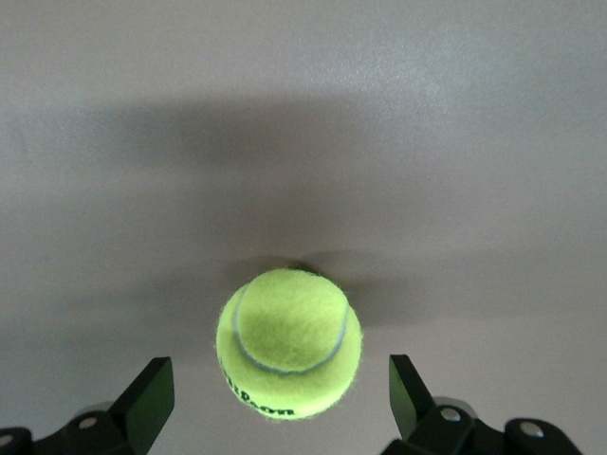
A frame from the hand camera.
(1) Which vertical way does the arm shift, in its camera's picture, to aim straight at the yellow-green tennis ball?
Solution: up
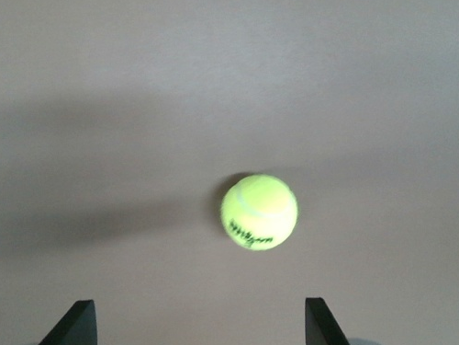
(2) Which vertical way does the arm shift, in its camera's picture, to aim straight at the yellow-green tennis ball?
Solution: up
